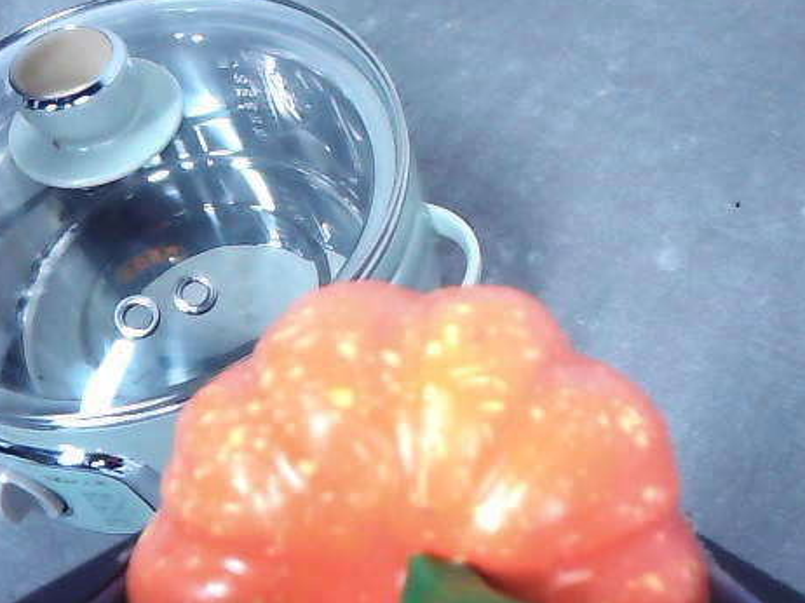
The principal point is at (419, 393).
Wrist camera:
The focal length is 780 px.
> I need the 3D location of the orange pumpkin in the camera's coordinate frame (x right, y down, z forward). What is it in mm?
1, 7, 95
